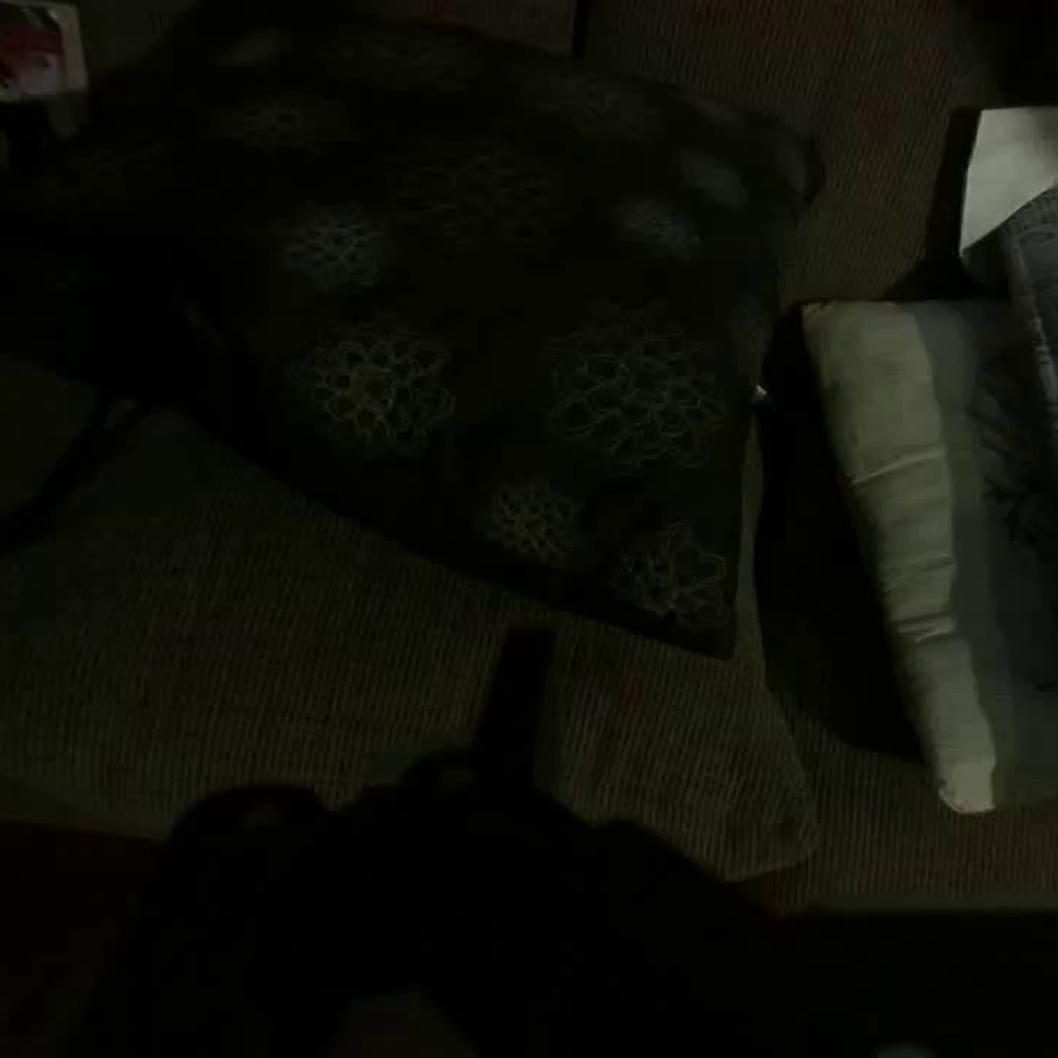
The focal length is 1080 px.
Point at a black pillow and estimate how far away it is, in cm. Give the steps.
Location: (444, 229)
Edge pixels: (59, 160), (749, 390)
Apparent size = sqrt((749 - 59)^2 + (390 - 160)^2) = 727 px
True size ≈ 37.3 cm
Depth = focal length * true size / apparent size = 1080 * 37.3 / 727 = 55.4 cm
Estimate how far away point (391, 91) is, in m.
0.62
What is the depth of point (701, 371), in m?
0.56
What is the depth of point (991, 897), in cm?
71.6
